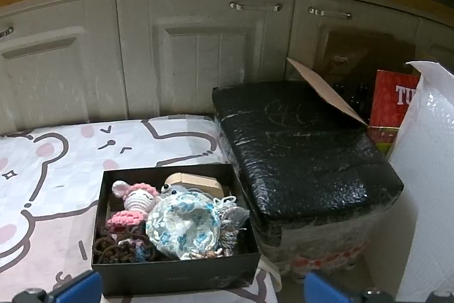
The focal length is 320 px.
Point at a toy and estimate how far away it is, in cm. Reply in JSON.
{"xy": [140, 197], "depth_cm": 45.1}
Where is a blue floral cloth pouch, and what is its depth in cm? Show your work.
Location: (183, 224)
Opposite edges: (147, 235), (218, 217)
Span in pixels = √((218 - 147)² + (235 - 217)²) = 73 px
Actual span ≈ 9.1 cm
Depth = focal length × actual span / span in pixels = 320 × 9.1 / 73 = 39.9 cm
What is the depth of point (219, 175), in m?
0.51
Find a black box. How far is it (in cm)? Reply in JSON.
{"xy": [224, 272], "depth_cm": 38.3}
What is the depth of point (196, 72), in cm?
64.2
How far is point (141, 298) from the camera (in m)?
0.39
